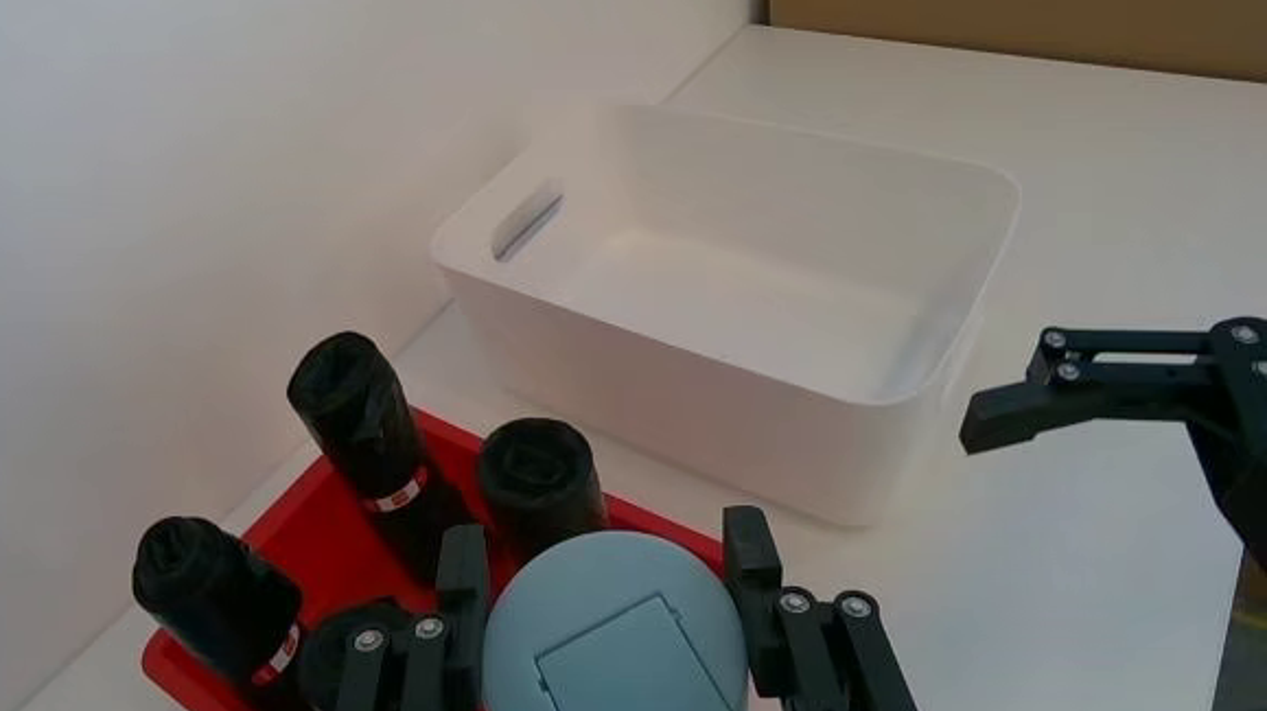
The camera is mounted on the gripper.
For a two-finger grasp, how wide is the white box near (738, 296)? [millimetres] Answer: about 217 millimetres
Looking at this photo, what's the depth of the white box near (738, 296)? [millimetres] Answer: about 599 millimetres
